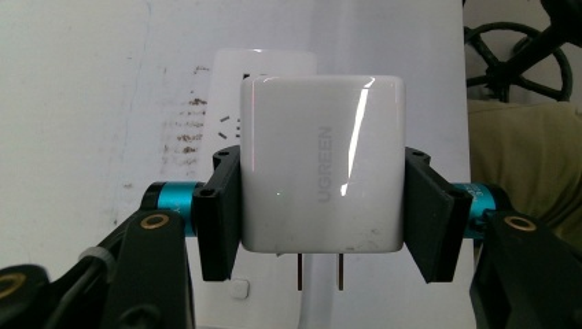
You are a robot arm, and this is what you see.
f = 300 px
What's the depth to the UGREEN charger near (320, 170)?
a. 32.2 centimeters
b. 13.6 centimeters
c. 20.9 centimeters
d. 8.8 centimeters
d
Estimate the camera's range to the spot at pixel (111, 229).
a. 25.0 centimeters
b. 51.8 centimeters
a
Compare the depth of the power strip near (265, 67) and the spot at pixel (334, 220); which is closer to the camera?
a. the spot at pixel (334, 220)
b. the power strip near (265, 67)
a
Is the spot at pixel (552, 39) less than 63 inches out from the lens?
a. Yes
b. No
a
